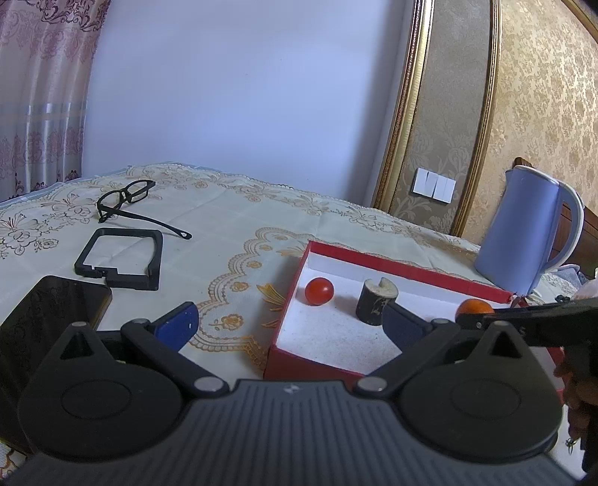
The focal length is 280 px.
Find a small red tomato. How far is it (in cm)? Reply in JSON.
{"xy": [320, 289], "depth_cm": 25.8}
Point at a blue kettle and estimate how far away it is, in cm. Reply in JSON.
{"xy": [515, 248], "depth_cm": 38.3}
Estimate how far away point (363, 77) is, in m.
0.858
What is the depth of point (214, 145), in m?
0.944
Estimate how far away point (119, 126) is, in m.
0.902
